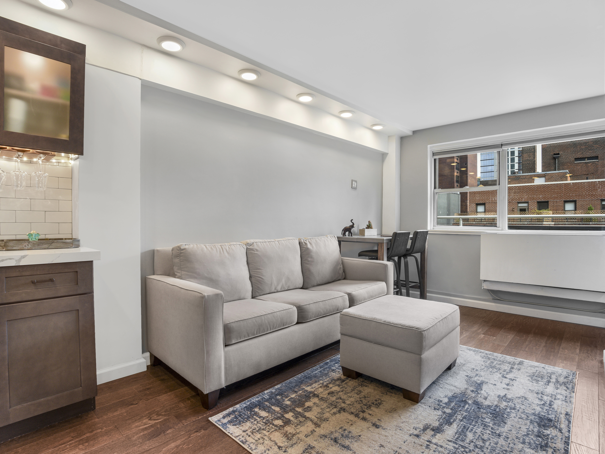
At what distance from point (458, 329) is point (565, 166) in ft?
9.67

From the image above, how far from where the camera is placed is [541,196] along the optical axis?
4231 mm

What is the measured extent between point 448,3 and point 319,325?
7.87ft

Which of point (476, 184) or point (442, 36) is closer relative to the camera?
point (442, 36)

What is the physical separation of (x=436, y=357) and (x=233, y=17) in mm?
2636

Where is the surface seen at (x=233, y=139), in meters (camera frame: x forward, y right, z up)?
(3.31, -0.67, 0.85)

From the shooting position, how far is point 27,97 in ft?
6.35

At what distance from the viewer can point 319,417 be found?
6.26 feet

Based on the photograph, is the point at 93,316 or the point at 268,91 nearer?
the point at 93,316

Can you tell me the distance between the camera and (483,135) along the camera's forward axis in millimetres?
4447

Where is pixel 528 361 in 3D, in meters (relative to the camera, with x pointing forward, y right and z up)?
(2.71, 1.80, -1.07)

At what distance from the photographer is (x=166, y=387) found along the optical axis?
2.26 meters

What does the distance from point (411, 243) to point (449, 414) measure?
2572 mm

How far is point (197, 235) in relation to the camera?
3030mm

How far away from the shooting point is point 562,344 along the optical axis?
3114 mm

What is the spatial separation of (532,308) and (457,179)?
76.2 inches

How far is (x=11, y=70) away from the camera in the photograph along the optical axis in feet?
6.15

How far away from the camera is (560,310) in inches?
154

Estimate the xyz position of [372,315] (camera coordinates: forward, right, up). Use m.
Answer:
(2.27, 0.47, -0.59)

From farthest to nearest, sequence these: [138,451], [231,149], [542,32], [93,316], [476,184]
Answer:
[476,184] → [231,149] → [542,32] → [93,316] → [138,451]

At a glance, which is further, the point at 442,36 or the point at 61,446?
the point at 442,36

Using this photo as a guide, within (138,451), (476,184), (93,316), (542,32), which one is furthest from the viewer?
(476,184)

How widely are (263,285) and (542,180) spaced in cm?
372
